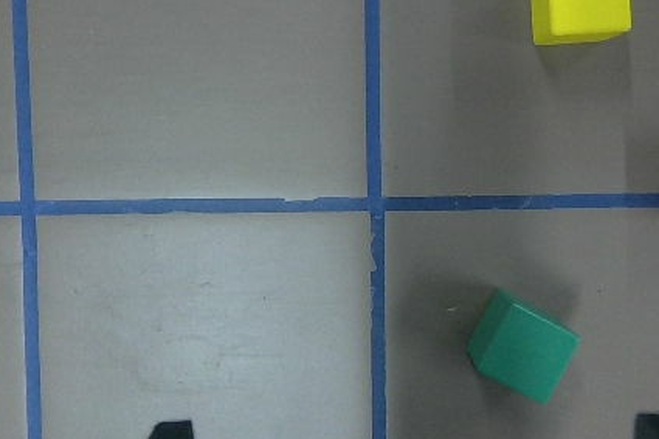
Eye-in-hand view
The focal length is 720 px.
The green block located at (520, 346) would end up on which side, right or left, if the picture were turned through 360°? Right.
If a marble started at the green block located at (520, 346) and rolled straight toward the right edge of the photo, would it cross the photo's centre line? No.
